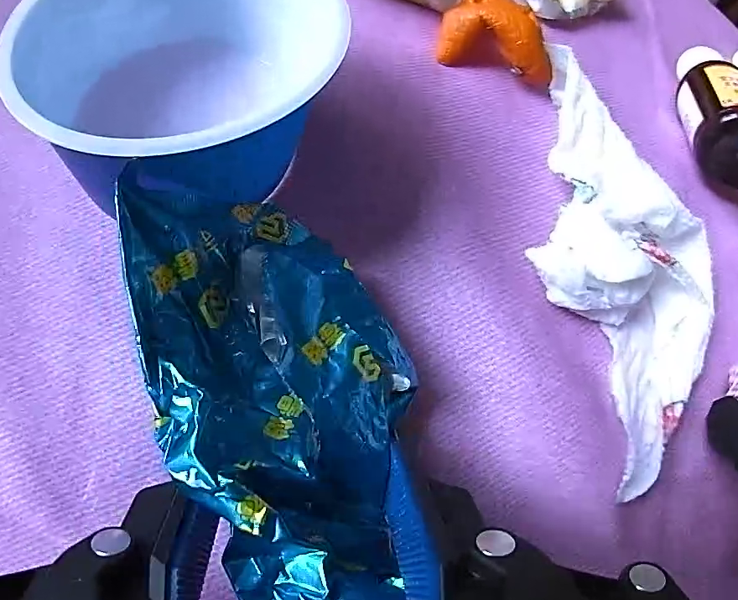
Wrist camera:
Question: Where along the depth axis is the blue cup @ (x=172, y=54), counting from the camera in mm? No need to be exact. Digits only.
Answer: 141

Question: Quick check: how far is the spot at pixel (x=565, y=307) from the crinkled blue foil wrapper @ (x=272, y=390) in mm? No need to be exact. Digits only.
Answer: 102

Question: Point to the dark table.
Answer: No dark table visible.

